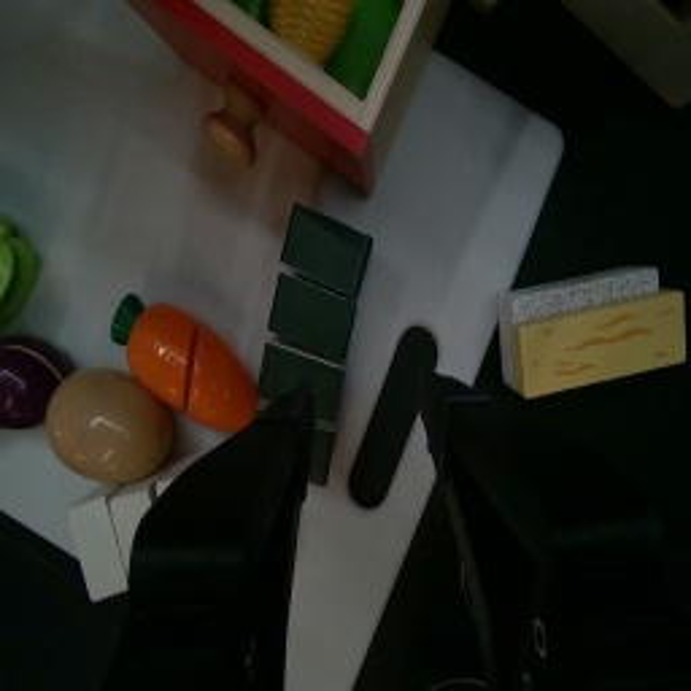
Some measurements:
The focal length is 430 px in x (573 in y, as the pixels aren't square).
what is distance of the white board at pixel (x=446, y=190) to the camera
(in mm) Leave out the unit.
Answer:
228
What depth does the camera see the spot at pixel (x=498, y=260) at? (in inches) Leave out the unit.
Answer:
9.0
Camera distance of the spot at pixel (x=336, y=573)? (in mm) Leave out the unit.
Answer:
245
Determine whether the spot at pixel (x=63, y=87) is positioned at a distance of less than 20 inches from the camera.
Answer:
yes
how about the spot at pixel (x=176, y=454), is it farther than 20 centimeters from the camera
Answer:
yes
